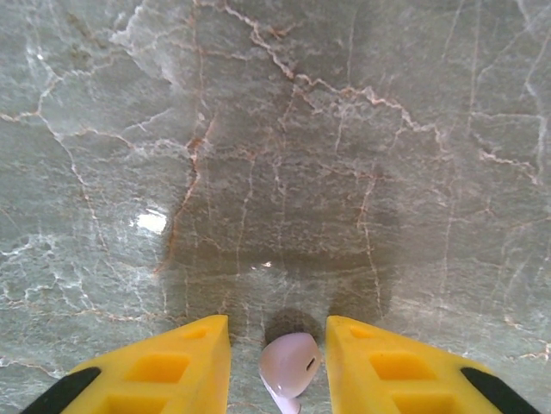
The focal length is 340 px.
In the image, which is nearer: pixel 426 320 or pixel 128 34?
pixel 128 34

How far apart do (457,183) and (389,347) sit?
3.8 cm

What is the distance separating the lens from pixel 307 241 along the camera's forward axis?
0.080 meters

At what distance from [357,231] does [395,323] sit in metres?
0.031

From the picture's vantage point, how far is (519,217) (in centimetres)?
7.7

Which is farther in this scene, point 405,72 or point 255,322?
point 255,322

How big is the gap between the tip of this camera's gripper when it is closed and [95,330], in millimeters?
52

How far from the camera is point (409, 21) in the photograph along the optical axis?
0.198ft

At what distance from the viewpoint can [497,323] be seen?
0.297ft

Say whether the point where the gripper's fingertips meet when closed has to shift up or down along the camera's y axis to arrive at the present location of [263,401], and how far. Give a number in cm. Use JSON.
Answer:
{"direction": "down", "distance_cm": 2.7}

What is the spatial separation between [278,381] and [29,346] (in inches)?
2.88

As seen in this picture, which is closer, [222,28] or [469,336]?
[222,28]

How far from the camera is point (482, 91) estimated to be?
6.5cm

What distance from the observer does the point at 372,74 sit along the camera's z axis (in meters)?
0.064

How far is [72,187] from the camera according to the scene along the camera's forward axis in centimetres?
7.5

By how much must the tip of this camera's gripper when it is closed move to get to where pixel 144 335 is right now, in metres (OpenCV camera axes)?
(-0.038, 0.002, 0.001)

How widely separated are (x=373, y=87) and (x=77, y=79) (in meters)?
0.058

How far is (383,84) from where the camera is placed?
6.5cm

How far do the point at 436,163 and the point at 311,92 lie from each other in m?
0.031

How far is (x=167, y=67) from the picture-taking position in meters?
0.064

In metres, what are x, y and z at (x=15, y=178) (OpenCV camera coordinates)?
(-0.059, -0.006, 0.074)

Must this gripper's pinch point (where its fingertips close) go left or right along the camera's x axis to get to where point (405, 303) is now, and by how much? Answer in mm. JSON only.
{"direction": "right", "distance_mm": 33}

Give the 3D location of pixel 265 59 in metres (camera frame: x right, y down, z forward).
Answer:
(-0.003, -0.027, 0.064)

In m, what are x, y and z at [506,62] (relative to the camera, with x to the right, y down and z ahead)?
(0.043, -0.027, 0.063)

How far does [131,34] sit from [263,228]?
0.155 ft
